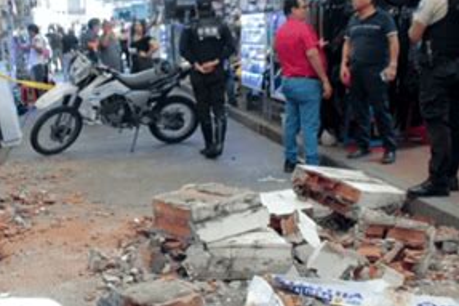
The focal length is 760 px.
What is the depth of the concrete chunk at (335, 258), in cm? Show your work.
Opposite edges: (307, 260), (364, 260)
True span: about 36.0 cm
Apparent span = 364 - 307 = 57 px
Distance = focal length * true span / apparent span = 760 * 36.0 / 57 = 480.0 cm
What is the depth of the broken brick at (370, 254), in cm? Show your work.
Opposite edges: (356, 250), (384, 250)
True span: about 18.9 cm
Apparent span = 384 - 356 = 28 px
Distance = focal length * true span / apparent span = 760 * 18.9 / 28 = 513.0 cm
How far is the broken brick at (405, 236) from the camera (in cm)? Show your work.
Opposite edges: (387, 234), (428, 241)
True span: about 28.5 cm
Apparent span = sqrt((428 - 387)^2 + (241 - 234)^2) = 42 px
Distance = focal length * true span / apparent span = 760 * 28.5 / 42 = 515.7 cm
